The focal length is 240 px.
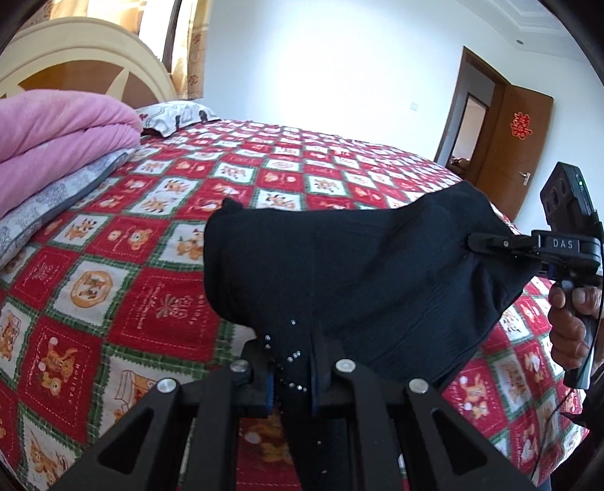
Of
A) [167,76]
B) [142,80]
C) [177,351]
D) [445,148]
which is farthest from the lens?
[445,148]

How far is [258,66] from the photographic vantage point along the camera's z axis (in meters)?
1.673

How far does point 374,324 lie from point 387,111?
8.092 ft

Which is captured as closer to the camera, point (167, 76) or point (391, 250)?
point (391, 250)

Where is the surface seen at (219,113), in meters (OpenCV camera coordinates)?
(-0.751, -1.247, 1.894)

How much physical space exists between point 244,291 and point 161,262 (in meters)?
0.166

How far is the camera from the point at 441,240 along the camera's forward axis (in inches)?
6.83

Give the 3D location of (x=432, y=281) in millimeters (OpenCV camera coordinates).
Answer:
(94, 24, 151)

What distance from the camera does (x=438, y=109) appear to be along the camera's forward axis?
1.947m

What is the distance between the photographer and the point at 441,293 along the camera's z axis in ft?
0.484

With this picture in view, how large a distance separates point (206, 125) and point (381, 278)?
1091 mm

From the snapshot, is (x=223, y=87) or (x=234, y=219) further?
(x=223, y=87)

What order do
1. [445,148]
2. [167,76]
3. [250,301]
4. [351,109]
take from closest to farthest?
[250,301], [167,76], [351,109], [445,148]

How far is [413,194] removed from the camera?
64.3 centimetres

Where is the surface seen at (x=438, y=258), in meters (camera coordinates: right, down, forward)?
(0.105, 0.009, 0.162)

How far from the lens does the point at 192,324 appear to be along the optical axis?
0.170 metres

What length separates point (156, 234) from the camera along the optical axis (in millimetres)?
252

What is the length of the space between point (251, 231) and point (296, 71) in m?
2.257

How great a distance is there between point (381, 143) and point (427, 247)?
2391 mm

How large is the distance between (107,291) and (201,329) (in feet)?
0.356

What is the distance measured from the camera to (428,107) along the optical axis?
194.9 cm

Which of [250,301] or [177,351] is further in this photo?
[177,351]

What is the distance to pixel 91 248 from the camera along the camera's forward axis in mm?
203
